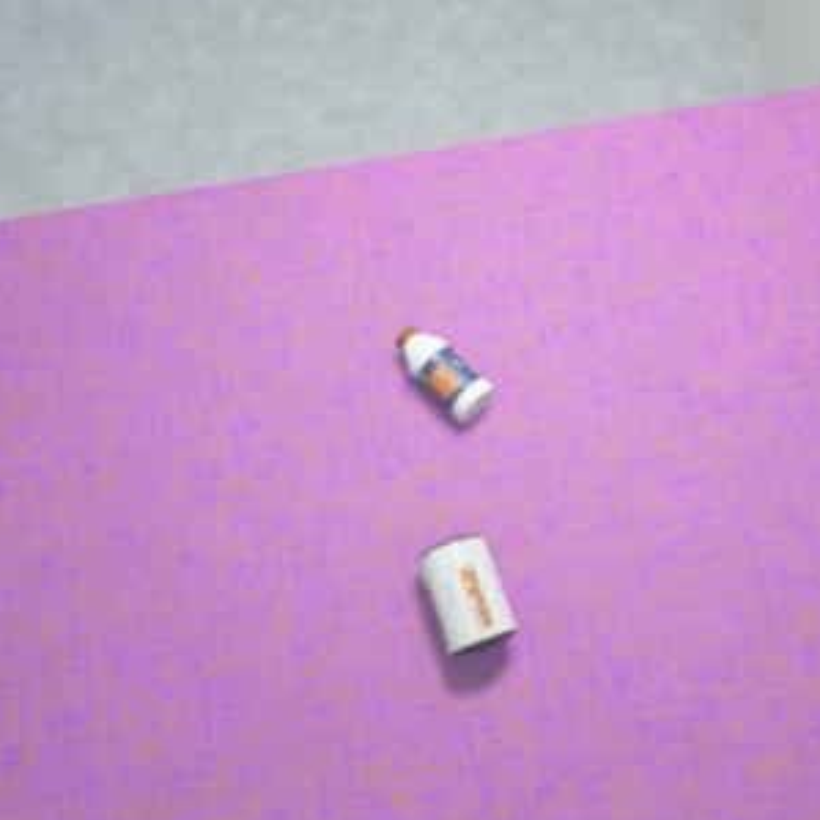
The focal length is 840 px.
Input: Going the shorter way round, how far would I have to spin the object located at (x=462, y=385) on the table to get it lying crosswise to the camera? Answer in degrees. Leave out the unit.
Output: 47
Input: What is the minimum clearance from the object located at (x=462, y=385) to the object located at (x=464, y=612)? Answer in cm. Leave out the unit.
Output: 13.7
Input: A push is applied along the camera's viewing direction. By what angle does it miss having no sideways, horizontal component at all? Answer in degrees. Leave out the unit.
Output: 21
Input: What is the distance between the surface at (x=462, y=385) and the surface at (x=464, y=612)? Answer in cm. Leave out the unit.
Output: 25.4
